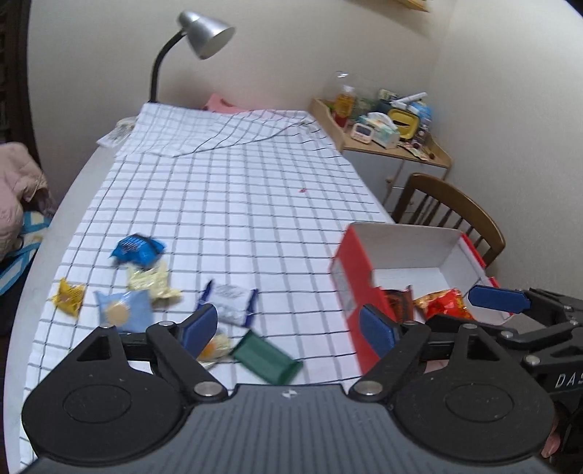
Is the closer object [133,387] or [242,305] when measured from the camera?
[133,387]

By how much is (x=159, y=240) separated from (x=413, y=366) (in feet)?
1.529

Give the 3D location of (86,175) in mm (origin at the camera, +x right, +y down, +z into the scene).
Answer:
(-517, -172, 541)

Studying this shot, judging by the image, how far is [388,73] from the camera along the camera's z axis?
1029mm

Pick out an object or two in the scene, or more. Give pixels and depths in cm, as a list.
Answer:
- green bar (266, 356): 33.5 cm
- white packet (230, 303): 37.6 cm
- blue packet (137, 250): 37.5 cm

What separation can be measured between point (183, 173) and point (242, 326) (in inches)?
16.76

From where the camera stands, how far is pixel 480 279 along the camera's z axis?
0.426 metres

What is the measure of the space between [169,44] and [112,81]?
0.341 metres

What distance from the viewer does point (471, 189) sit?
38.63 inches

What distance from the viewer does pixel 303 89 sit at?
1.020 m

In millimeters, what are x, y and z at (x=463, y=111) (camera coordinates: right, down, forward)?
(795, -597, 950)

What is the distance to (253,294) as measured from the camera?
40.2 cm

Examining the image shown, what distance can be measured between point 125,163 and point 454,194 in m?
1.061

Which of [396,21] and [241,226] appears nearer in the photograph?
[241,226]

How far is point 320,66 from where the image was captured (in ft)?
3.153

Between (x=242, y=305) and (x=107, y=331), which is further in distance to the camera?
(x=242, y=305)

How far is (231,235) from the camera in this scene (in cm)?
50.1

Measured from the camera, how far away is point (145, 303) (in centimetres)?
33.0
